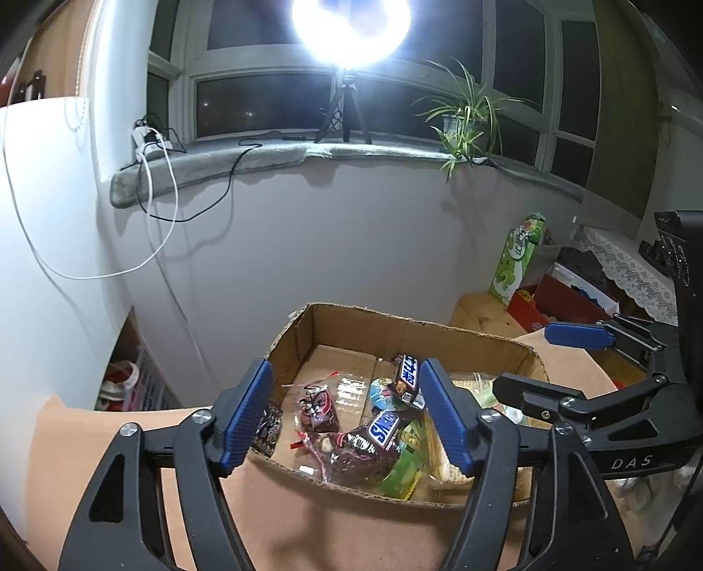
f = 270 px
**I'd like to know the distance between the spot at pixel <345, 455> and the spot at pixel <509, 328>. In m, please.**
0.76 m

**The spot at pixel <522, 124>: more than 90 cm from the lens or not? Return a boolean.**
true

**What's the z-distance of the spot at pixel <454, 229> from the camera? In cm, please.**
69 cm

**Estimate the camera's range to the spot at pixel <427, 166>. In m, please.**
0.56 m

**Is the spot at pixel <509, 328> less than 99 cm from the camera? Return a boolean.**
true

